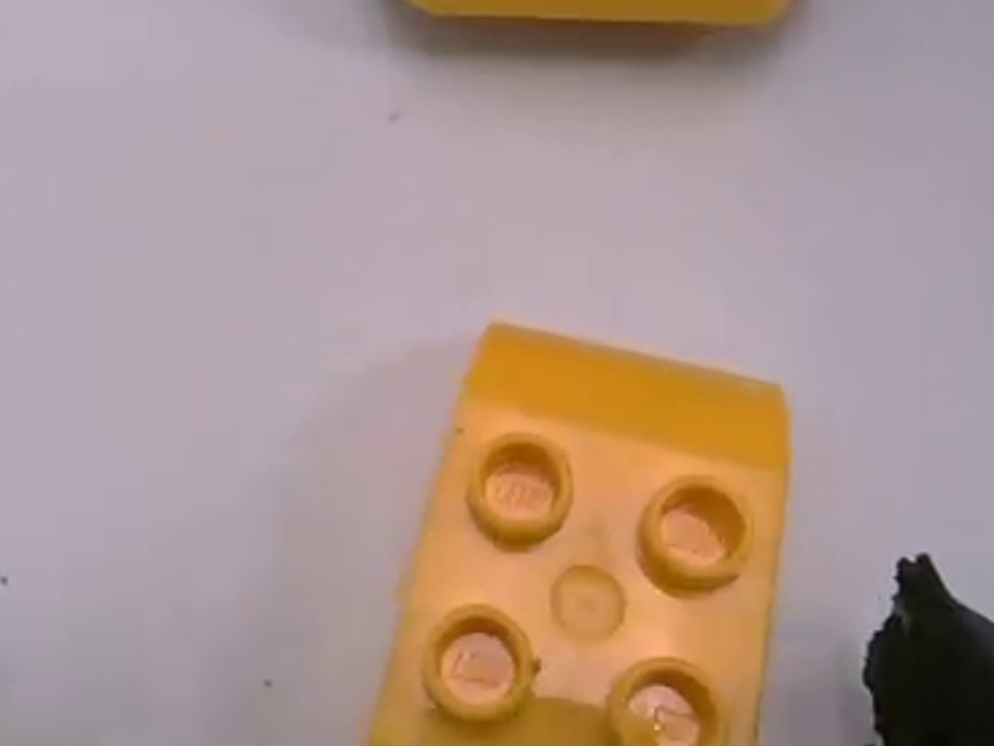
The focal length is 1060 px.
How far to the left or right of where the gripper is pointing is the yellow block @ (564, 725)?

For the yellow block @ (564, 725): 1.4 centimeters right.

